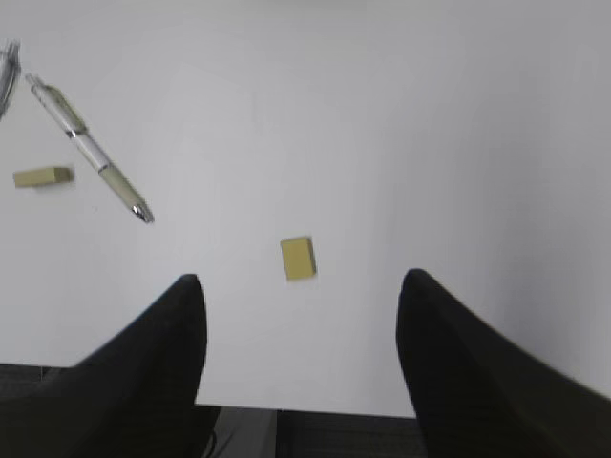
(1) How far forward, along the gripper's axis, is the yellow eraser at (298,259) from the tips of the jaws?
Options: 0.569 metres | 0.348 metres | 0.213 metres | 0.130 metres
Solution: 0.213 metres
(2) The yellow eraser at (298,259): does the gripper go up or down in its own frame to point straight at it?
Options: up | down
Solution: down
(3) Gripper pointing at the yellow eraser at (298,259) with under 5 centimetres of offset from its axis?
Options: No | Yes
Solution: No
